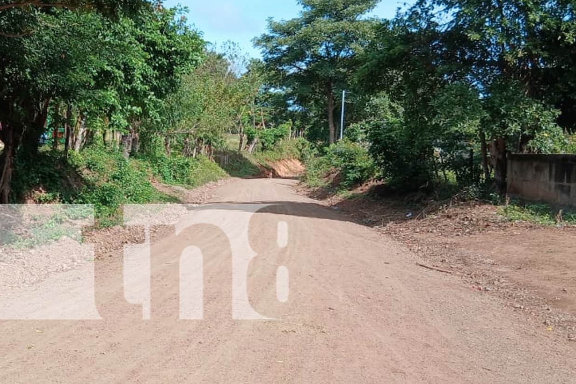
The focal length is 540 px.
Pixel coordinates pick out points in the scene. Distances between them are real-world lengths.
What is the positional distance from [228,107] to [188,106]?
10.5 m

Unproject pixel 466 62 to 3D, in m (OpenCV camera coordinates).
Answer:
(5.10, -3.71, 15.51)

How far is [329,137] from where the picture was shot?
4570 cm

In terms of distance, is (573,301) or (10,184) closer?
(573,301)

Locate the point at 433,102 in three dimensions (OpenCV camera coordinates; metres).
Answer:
(3.87, -2.39, 14.42)

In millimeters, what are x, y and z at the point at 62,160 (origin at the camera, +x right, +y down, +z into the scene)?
(-6146, -856, 14842)

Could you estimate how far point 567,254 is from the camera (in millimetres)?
9975

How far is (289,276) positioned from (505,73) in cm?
1013

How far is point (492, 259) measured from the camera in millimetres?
10380

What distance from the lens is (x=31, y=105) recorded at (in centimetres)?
1327

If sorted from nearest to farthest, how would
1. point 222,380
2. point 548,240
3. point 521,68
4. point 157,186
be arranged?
point 222,380
point 548,240
point 521,68
point 157,186

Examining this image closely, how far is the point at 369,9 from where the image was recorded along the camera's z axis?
133 feet

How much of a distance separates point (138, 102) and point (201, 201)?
7.82 m

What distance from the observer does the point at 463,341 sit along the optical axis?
230 inches

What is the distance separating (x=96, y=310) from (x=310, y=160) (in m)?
33.1

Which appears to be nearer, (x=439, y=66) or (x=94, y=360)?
(x=94, y=360)

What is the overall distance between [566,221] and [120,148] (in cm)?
1690

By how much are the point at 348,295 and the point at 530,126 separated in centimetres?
911

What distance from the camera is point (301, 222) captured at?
15079 mm

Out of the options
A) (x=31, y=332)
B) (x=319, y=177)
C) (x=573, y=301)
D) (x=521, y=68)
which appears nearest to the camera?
(x=31, y=332)

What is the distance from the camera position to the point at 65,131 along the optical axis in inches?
661

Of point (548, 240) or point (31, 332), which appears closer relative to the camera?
point (31, 332)

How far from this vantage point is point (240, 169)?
161 ft
